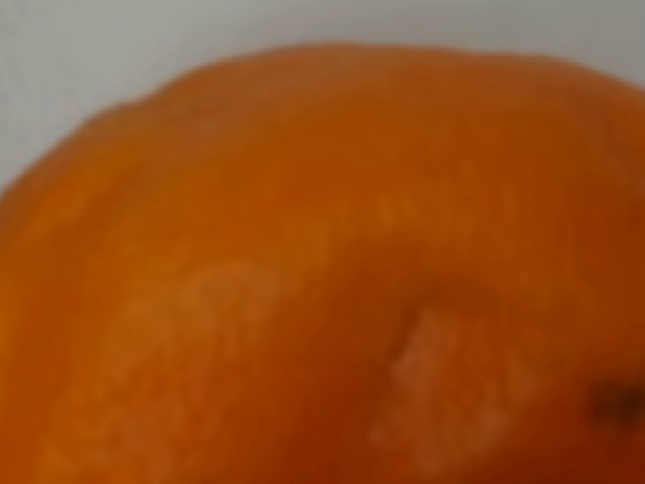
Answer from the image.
nearer of the spot at pixel <146, 23> and the spot at pixel <146, 249> = The spot at pixel <146, 249>
foreground pick, the spot at pixel <460, 33> vs the spot at pixel <448, 466> = The spot at pixel <448, 466>
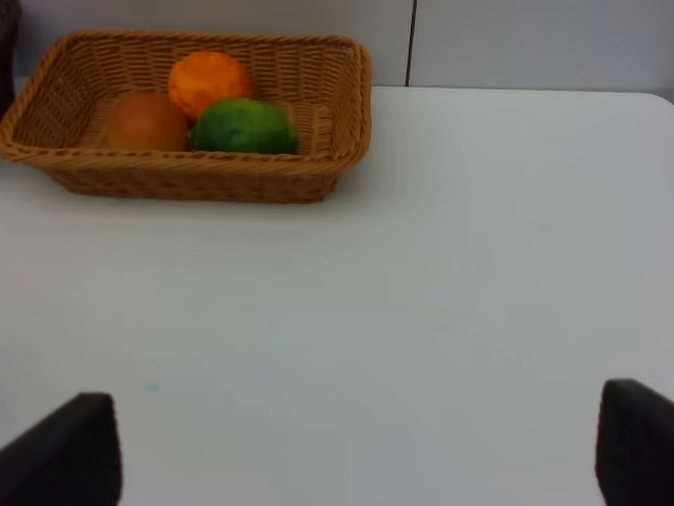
nearer of the spot at pixel <530, 279> and the spot at pixel <431, 120> = The spot at pixel <530, 279>
foreground pick, the spot at pixel <197, 159> vs the spot at pixel <547, 156> = The spot at pixel <197, 159>
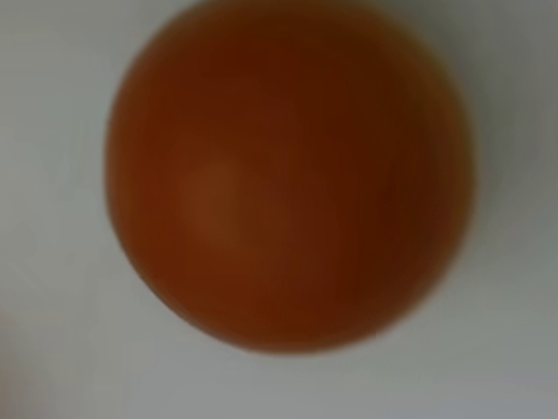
nearer of the spot at pixel <343, 87> and the spot at pixel <20, 342> = The spot at pixel <343, 87>
foreground pick, the spot at pixel <420, 315> vs the spot at pixel <272, 336> = The spot at pixel <272, 336>
